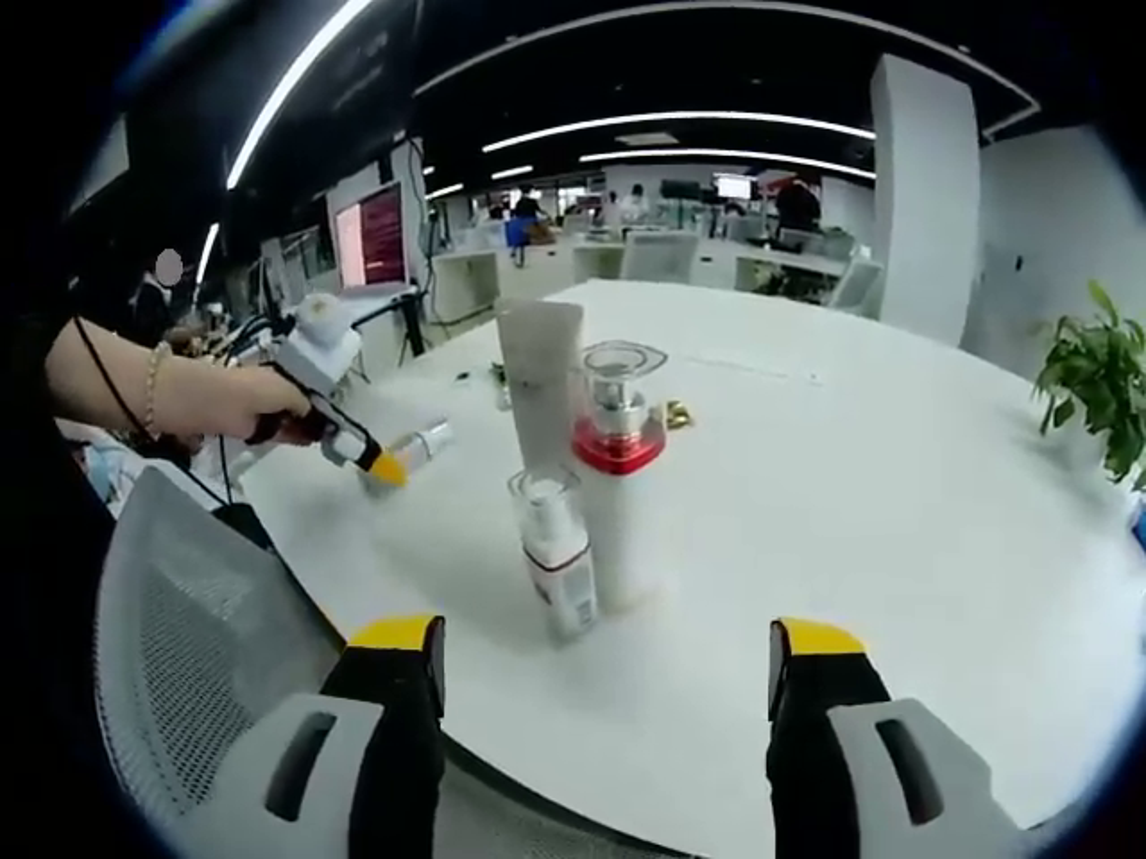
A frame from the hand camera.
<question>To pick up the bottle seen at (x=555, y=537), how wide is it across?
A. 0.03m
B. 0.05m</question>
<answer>A</answer>
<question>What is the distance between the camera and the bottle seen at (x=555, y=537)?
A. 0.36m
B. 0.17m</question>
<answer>B</answer>
